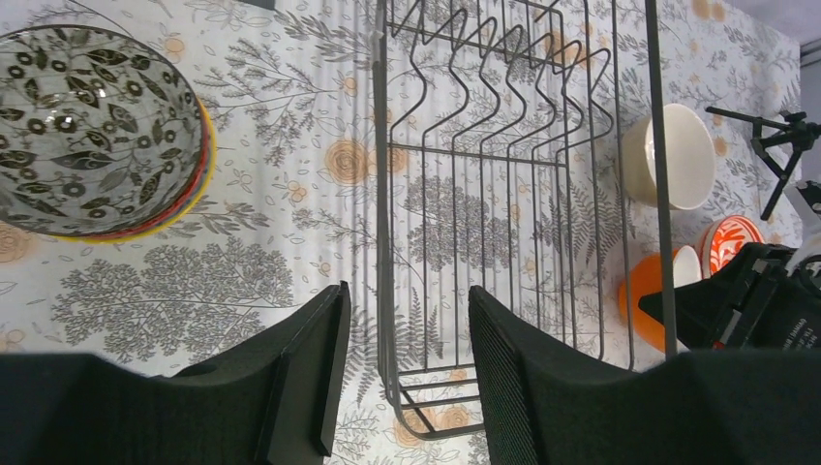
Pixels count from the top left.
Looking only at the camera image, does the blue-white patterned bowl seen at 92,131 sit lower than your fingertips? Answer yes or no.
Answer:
No.
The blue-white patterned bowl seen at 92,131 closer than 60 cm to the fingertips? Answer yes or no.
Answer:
Yes.
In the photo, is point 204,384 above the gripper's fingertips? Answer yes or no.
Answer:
No.
